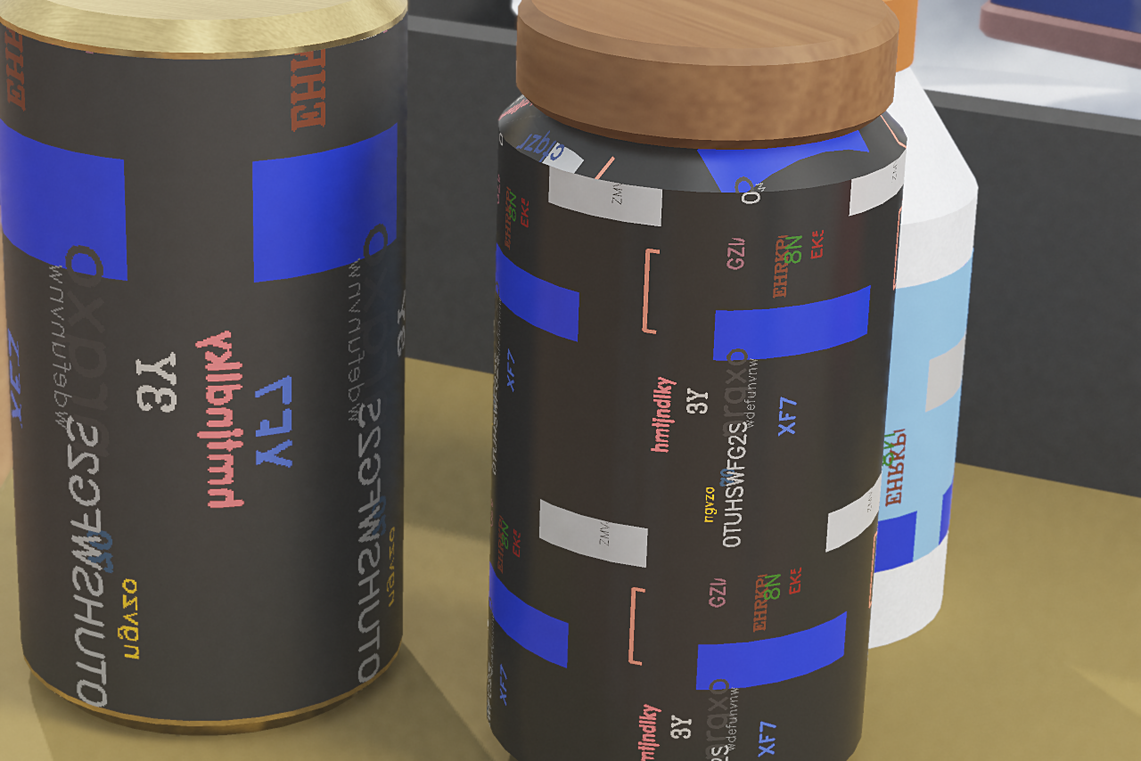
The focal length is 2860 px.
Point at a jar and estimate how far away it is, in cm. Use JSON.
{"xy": [691, 377], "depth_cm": 41.8}
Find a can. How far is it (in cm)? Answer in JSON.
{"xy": [206, 352], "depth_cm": 44.5}
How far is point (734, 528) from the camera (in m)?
0.428
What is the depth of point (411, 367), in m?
0.631
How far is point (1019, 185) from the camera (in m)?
0.564
